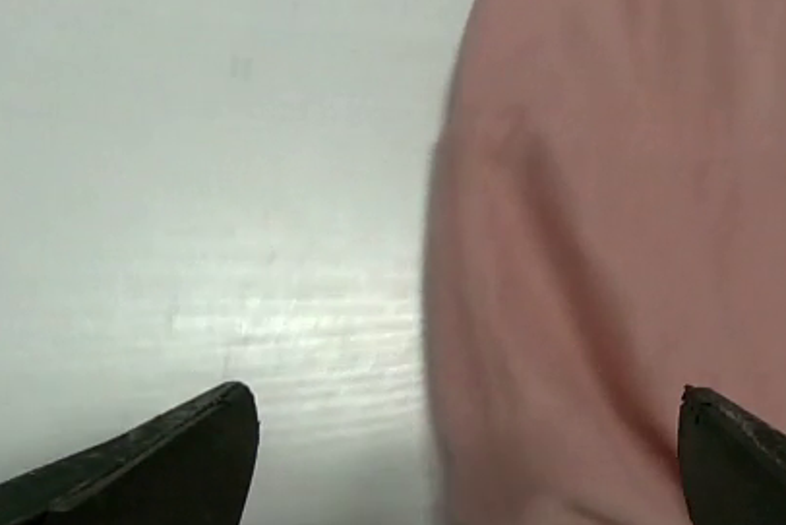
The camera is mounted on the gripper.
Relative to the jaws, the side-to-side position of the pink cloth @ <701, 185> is 8.3 cm right.
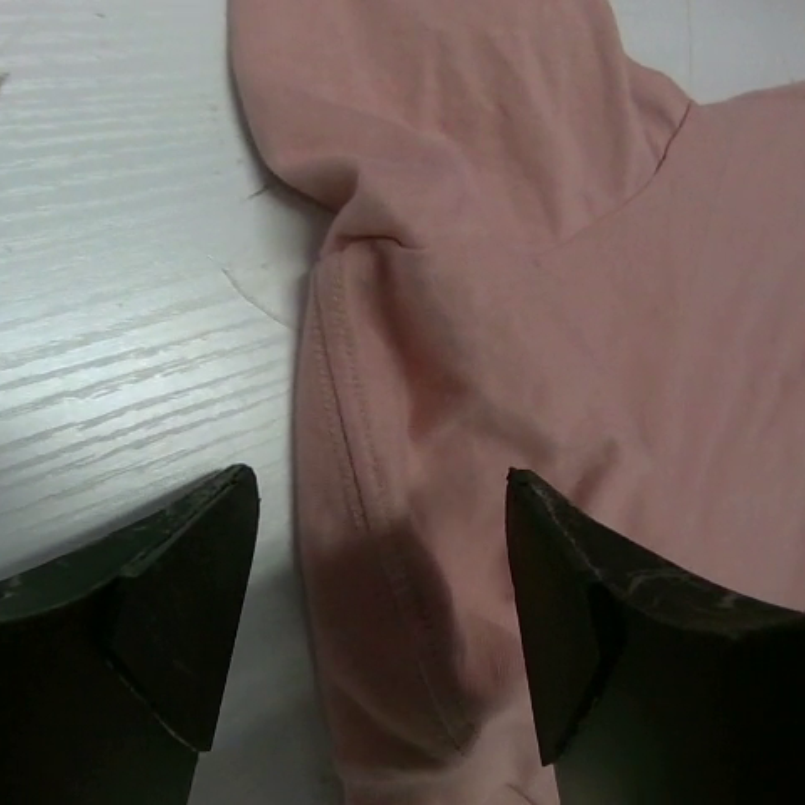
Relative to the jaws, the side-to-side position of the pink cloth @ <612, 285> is 7.9 cm right.
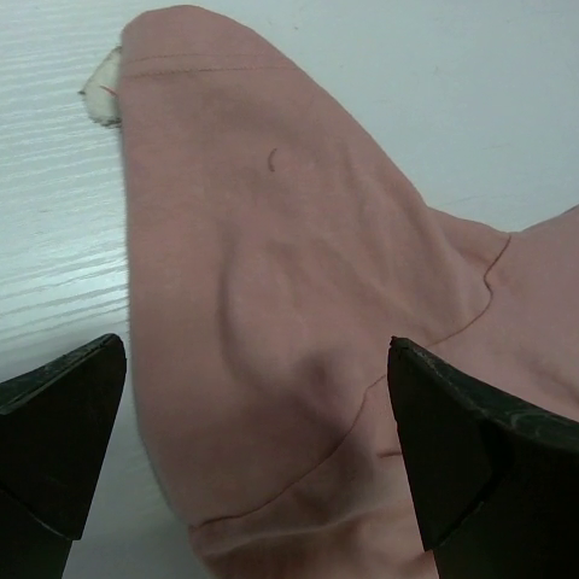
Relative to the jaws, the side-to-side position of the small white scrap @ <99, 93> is 5.9 cm left.
